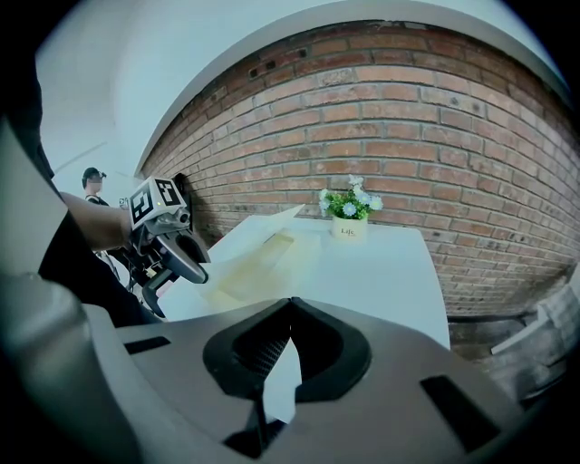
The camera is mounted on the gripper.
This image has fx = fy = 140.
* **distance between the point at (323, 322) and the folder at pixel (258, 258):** 15.9 in
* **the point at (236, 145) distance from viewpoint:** 21.7 in
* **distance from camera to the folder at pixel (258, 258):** 17.8 in
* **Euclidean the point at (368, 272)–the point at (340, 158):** 14.7 in
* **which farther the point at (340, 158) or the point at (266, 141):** the point at (266, 141)
